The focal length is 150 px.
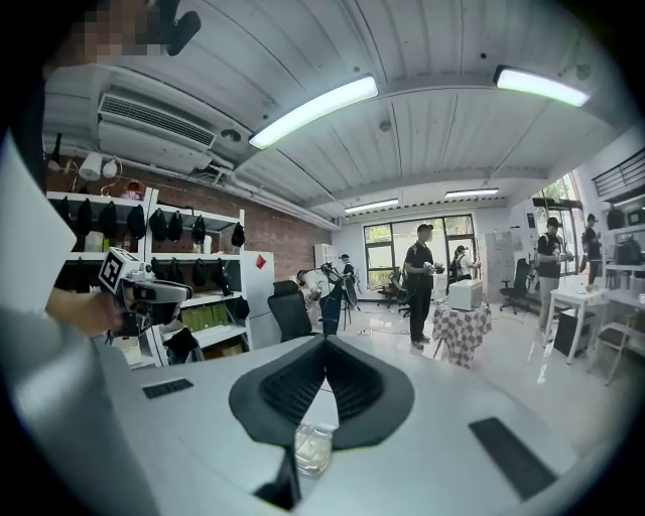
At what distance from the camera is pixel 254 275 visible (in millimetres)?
1927

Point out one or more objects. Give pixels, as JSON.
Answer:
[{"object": "box", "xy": [310, 449]}]

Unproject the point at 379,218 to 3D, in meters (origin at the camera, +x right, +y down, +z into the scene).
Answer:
(1.869, -1.367, 4.870)

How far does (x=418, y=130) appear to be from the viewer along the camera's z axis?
4.884 ft

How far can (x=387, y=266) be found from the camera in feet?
16.648

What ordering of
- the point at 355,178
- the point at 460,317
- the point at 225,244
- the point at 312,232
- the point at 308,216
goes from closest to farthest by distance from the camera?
the point at 460,317 → the point at 225,244 → the point at 355,178 → the point at 308,216 → the point at 312,232

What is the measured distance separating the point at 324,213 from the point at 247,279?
3.553 meters

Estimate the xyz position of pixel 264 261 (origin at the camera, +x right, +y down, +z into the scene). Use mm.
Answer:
(-840, 36, 2100)

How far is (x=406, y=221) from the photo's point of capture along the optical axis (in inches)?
186.29

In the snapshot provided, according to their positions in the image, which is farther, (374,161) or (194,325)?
(374,161)

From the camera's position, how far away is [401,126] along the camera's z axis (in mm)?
1471

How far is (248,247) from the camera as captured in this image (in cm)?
256.6

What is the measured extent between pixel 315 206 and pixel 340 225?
1.920 meters

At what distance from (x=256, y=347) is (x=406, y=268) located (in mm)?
2395

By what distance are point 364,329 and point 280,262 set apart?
2.250 meters

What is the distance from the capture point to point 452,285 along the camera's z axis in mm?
1408

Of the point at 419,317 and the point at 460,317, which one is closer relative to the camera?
the point at 460,317

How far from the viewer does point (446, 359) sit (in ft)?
4.792
